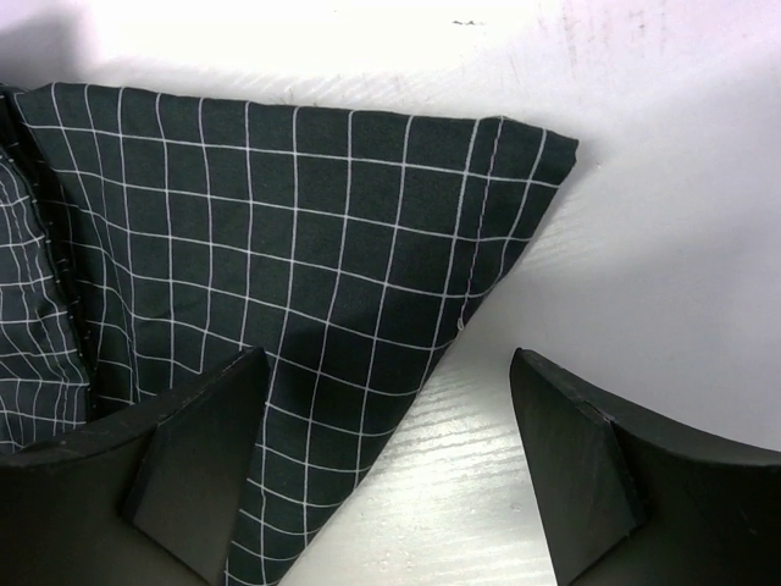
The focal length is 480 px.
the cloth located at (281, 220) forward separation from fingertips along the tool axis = 34 mm
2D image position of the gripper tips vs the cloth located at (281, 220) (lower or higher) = lower
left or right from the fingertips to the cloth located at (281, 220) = left
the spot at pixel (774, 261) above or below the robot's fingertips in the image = above
